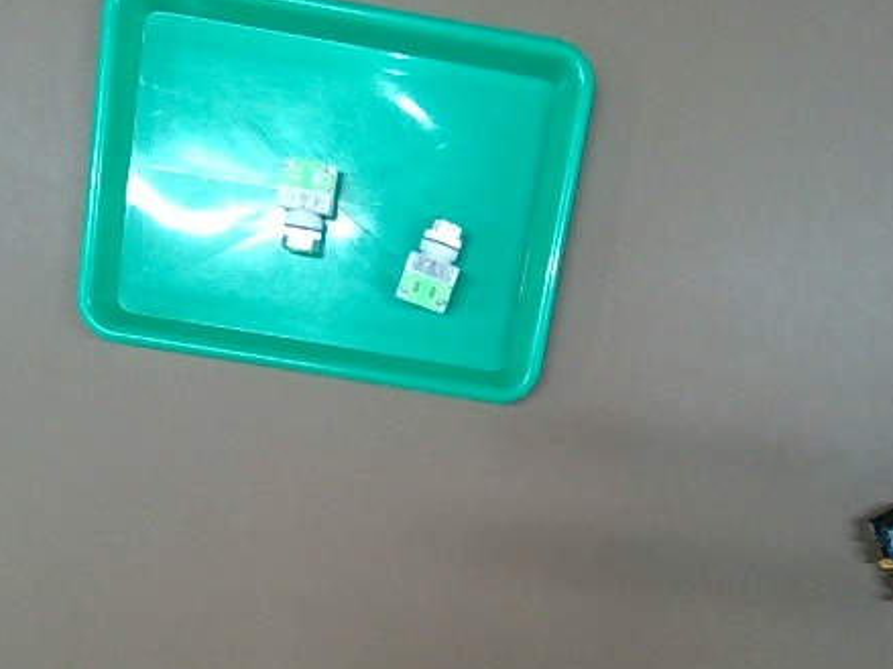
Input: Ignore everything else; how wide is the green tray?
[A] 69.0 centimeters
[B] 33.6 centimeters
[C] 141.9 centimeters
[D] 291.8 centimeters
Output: [B]
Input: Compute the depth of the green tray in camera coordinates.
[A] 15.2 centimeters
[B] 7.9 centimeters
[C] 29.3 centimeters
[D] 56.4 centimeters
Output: [D]
